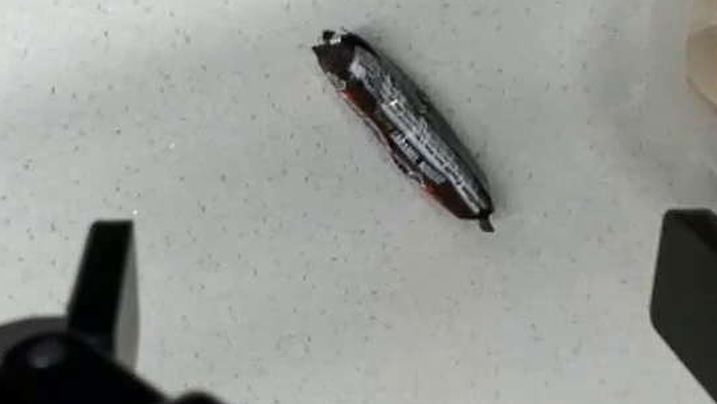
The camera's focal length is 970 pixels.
<question>Say the depth of the dark wrapped bar seen at (404, 129). Answer in cm.</question>
<answer>50.1</answer>
<question>What's the z-distance of the white kitchen counter seen at (102, 103) from the camera in cm?</question>
<answer>48.3</answer>
<question>What's the 3D distance point (457, 205) to point (237, 106) in cm?</question>
<answer>12.5</answer>
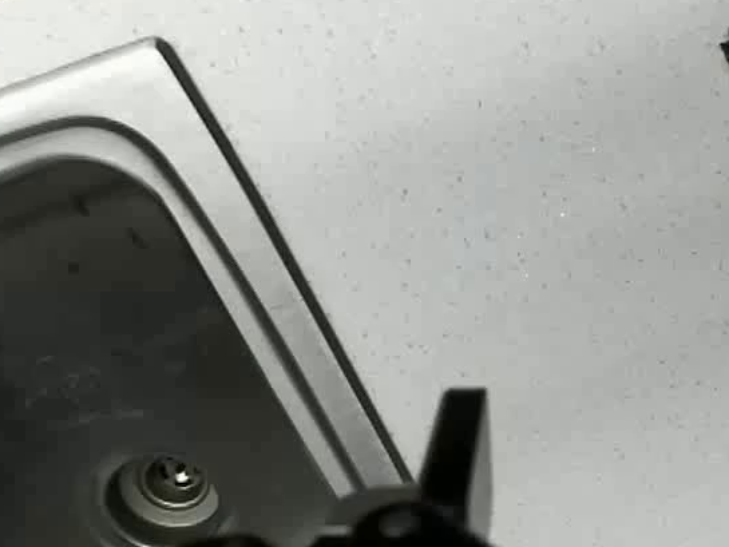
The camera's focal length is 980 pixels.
<question>Say the depth of point (530, 523). Answer in cm.</question>
<answer>63.4</answer>
<question>What's the z-distance of point (74, 534) from the camera in cm?</question>
<answer>76.1</answer>
<question>What's the 3D distance point (167, 435) to point (530, 523) in cm?</question>
<answer>25.1</answer>
